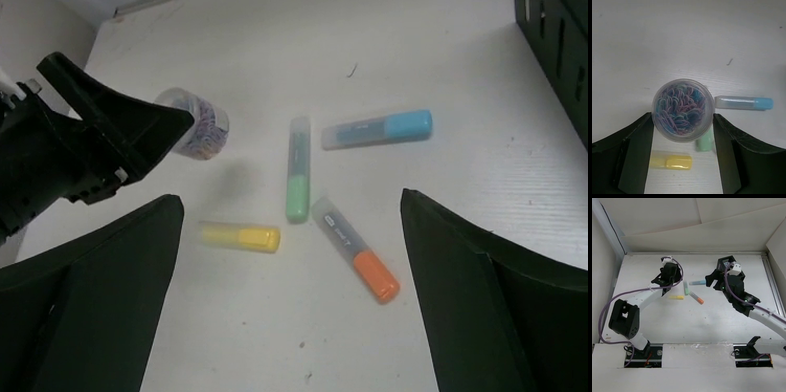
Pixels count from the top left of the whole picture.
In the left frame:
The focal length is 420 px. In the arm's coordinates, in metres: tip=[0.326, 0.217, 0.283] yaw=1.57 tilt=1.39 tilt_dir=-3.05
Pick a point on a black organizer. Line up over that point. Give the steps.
Black organizer: at (570, 51)
Spot straight below the gripper: (443, 296)
Gap right in the picture ≈ 0.130 m
Gap up in the picture ≈ 0.136 m
Picture right, in the arm's axes = (cos(yaw), sin(yaw)) = (cos(1.57), sin(1.57)) = (0.001, 1.000)
Picture up, in the arm's axes = (-sin(yaw), cos(yaw)) = (-1.000, 0.001)
Move = gap right × picture right + gap up × picture up = 0.130 × (0.001, 1.000) + 0.136 × (-1.000, 0.001) = (-0.136, 0.130) m
Target = tip + move = (0.326, 0.217) + (-0.136, 0.130) = (0.190, 0.347) m
Distance to move = √((-0.136)² + 0.130²) = 0.188 m
Lined up before the move (within 0.02 m)? 0.188 ≥ 0.02, so no
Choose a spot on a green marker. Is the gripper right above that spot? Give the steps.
Green marker: at (298, 176)
Spot straight below the gripper: (443, 296)
Gap right in the picture ≈ -0.126 m
Gap up in the picture ≈ 0.129 m
Picture right, in the arm's axes = (cos(yaw), sin(yaw)) = (cos(1.57), sin(1.57)) = (0.001, 1.000)
Picture up, in the arm's axes = (-sin(yaw), cos(yaw)) = (-1.000, 0.001)
Move = gap right × picture right + gap up × picture up = -0.126 × (0.001, 1.000) + 0.129 × (-1.000, 0.001) = (-0.129, -0.126) m
Target = tip + move = (0.326, 0.217) + (-0.129, -0.126) = (0.197, 0.091) m
Distance to move = √((-0.129)² + (-0.126)²) = 0.180 m
Lined up (within 0.02 m)? 0.180 ≥ 0.02, so no
